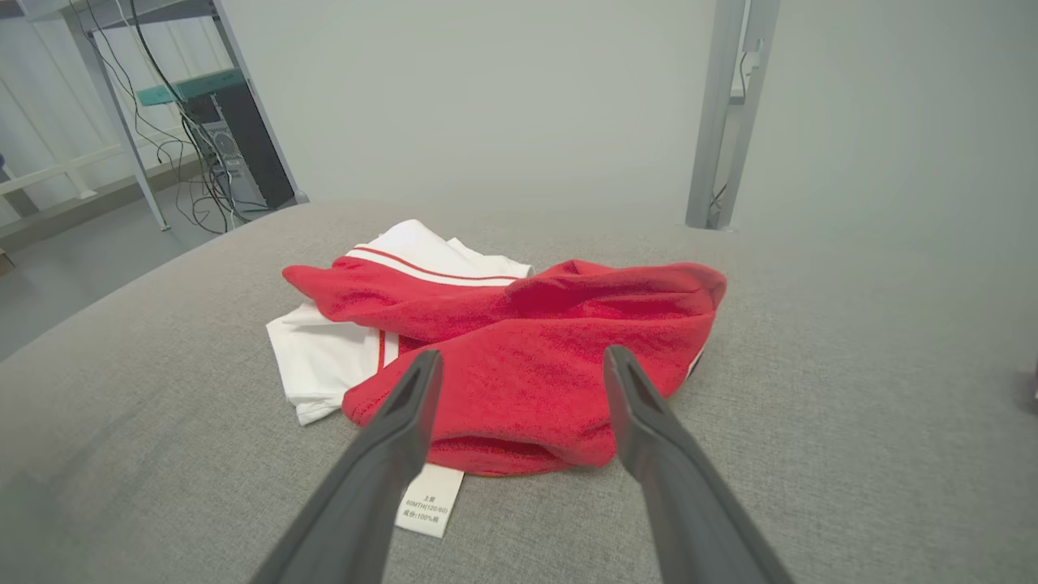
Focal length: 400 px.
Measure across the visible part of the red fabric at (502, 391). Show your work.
Actual span ≈ 10.6 cm
Endpoints: (501, 475), (504, 287)
Span in pixels = sqrt((504 - 501)^2 + (475 - 287)^2) = 188 px
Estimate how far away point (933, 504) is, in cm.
16.2
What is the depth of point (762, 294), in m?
0.28
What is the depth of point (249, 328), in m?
0.32
